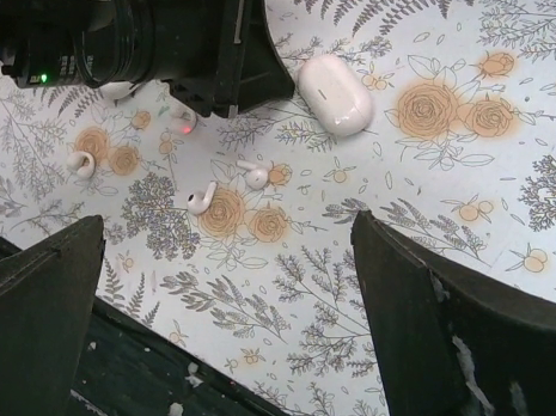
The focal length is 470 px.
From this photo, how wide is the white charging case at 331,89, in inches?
About 1.6 in.
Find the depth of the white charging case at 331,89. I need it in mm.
Close to 346 mm.
